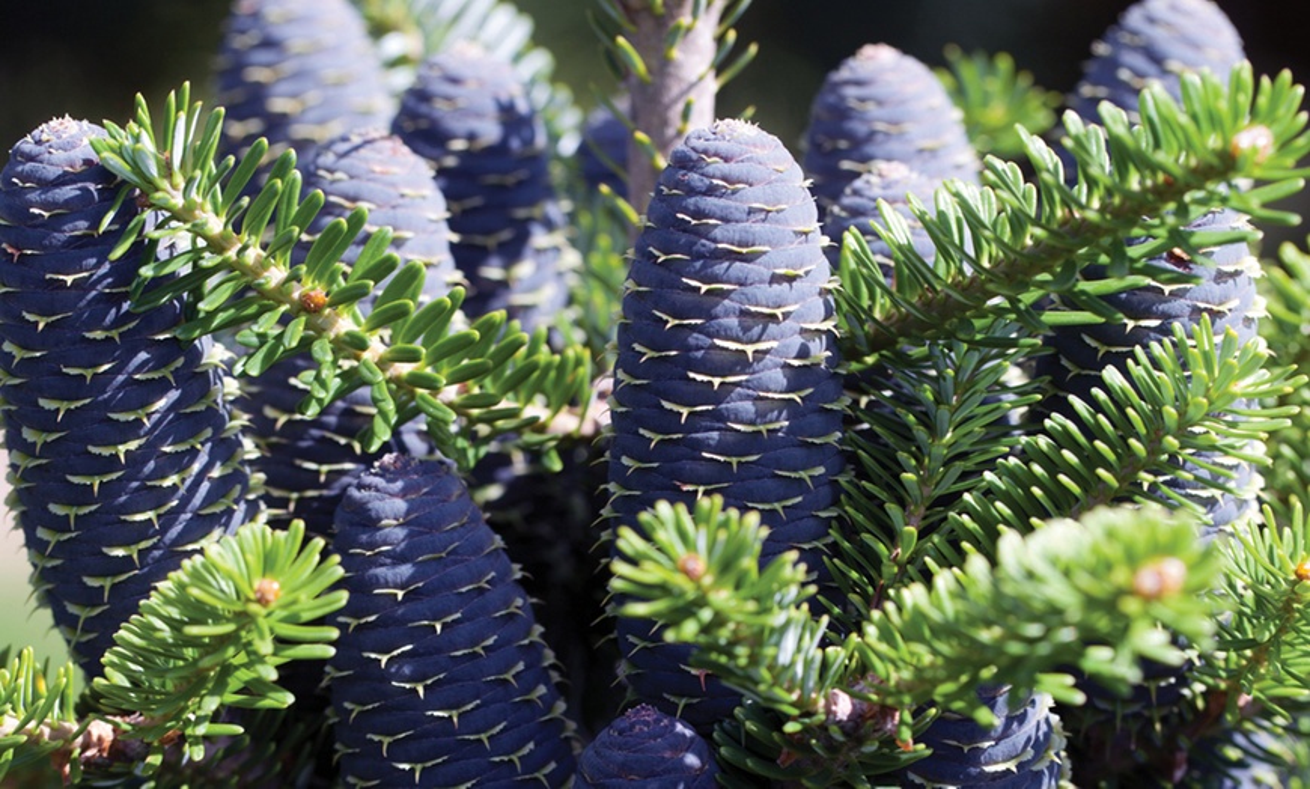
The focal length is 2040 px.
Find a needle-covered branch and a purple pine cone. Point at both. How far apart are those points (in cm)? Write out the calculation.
Needle-covered branch: pixel (327, 294), depth ≈ 21.6 cm
Purple pine cone: pixel (726, 369), depth ≈ 21.0 cm
Offset in the image plane ≈ 4.3 cm
Depth offset = 21.6 − 21.0 = 0.6 cm
Distance = √(offset in the image plane² + depth offset²) = √(4.3² + 0.6²) = 4.3 cm
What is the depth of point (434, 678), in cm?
21.3
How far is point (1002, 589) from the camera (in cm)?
17.4
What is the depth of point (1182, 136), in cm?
18.6
